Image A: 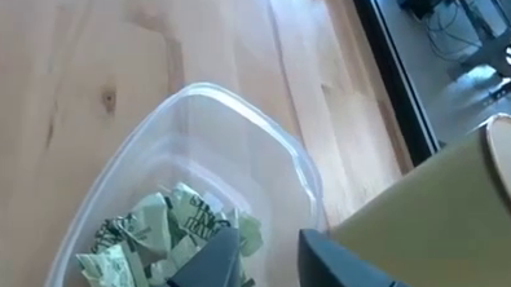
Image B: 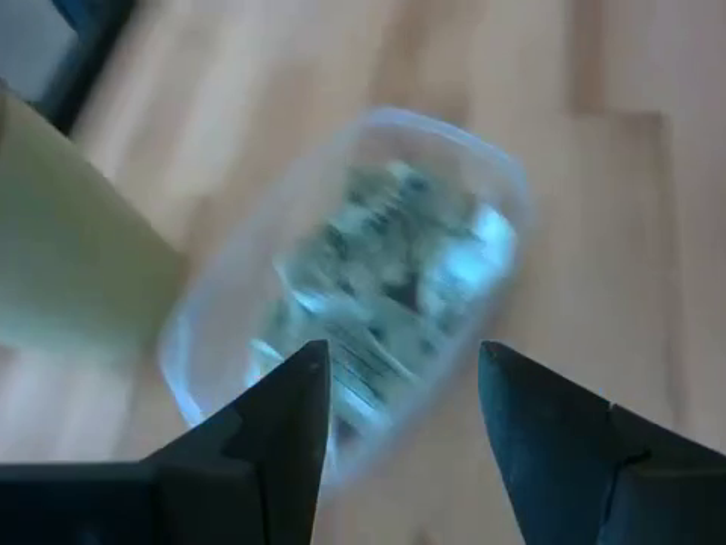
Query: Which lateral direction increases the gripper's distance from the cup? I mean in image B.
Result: right
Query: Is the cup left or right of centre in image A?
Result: right
